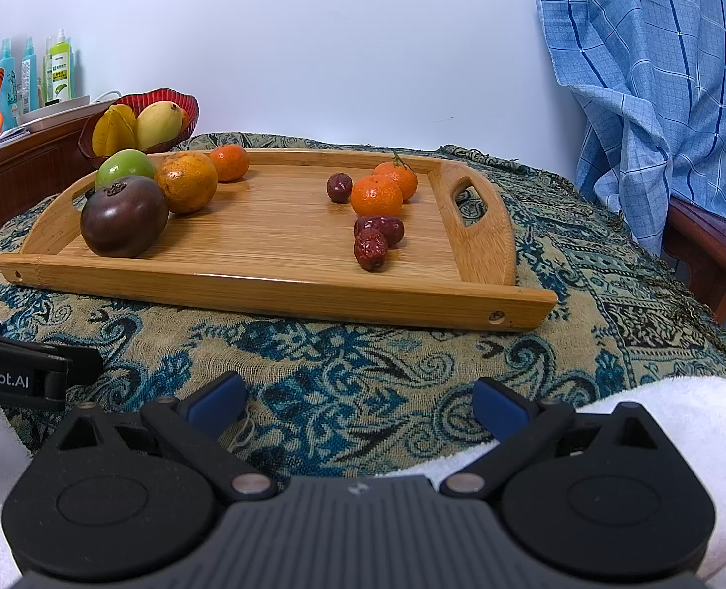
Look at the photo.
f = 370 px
Does the camera see point (321, 73) at a greater distance than point (464, 455)? -> Yep
Where along the depth axis is point (500, 72), counting from the camera (centimeters)? -> About 58.7 centimeters
Quick one: depth of point (654, 338) (centimeters)? -> About 18.8 centimeters
Work out how far point (338, 257) is from the camera's viewpoint. Answer in centimeters. -> About 22.1 centimeters
